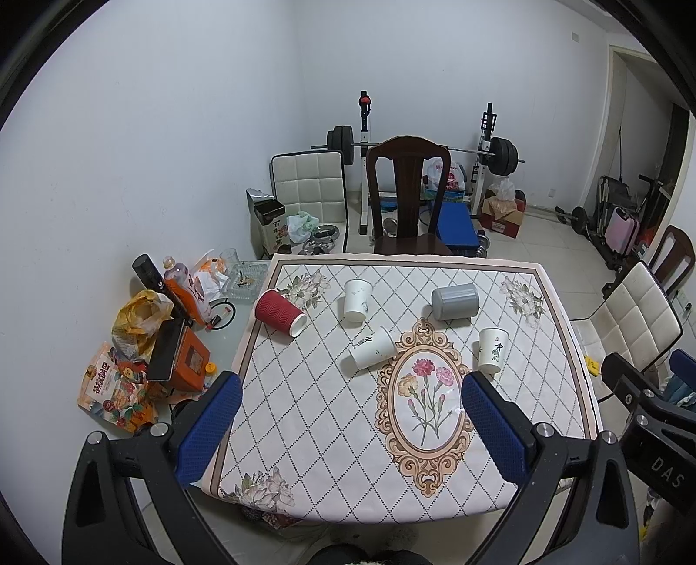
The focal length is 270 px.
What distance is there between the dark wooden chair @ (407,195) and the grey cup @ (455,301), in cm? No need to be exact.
77 centimetres
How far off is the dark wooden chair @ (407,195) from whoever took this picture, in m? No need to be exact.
1.14 metres
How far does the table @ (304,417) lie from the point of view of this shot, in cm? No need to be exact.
44 centimetres
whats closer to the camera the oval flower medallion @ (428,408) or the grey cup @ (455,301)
the oval flower medallion
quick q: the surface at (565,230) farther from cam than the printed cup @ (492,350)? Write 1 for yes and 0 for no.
1
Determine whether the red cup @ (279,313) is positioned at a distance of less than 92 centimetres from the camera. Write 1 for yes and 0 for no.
1
